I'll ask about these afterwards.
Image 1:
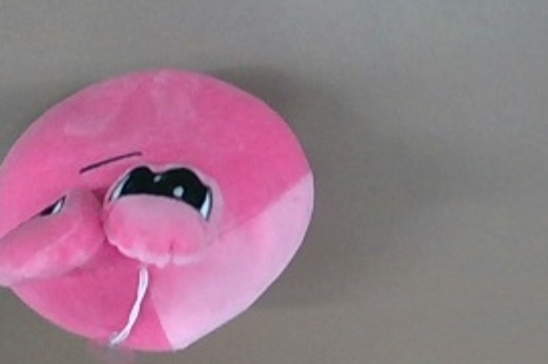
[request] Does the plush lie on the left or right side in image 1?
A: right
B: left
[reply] B
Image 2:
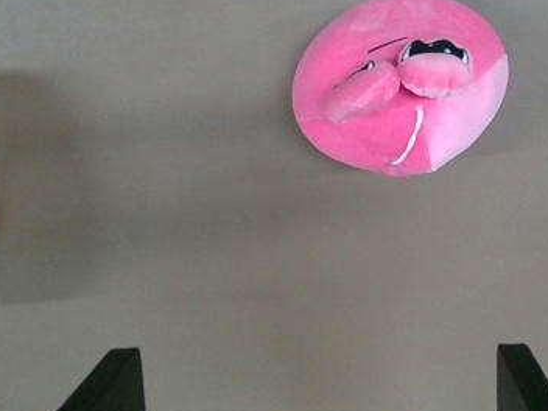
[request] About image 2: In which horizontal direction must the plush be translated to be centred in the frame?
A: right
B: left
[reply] B
